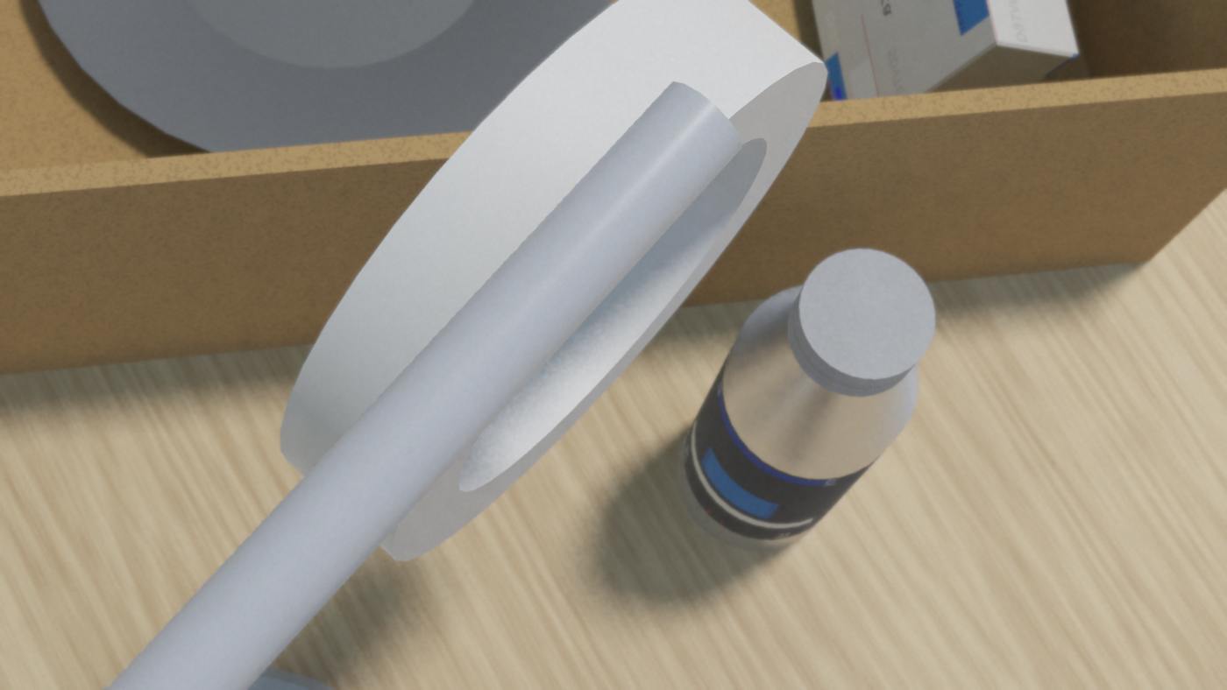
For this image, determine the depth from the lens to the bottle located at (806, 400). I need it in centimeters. about 41 cm
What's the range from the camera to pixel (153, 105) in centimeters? about 51 cm
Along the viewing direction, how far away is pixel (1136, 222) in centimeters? about 52 cm
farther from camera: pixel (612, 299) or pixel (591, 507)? pixel (591, 507)
